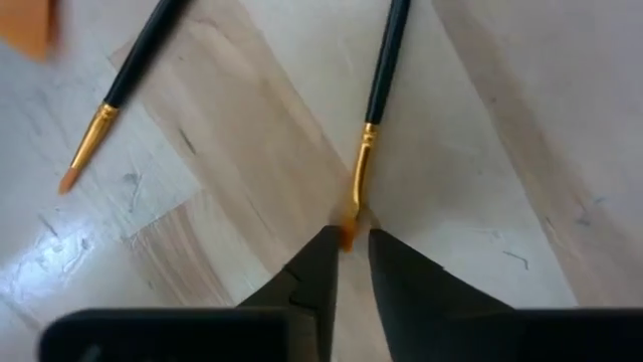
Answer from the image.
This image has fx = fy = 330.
[request] From the viewpoint of this shot, is the spot at (486, 123) under 8 inches away? True or false?
[reply] True
[request] Distance between the spot at (49, 168) and the spot at (544, 195) please
[reply] The spot at (49, 168) and the spot at (544, 195) sit about 6.2 inches from each other.
[request] Compute the depth of the spot at (544, 195) in camera coordinates.
[reply] By my estimate, the spot at (544, 195) is 3.9 inches from the camera.
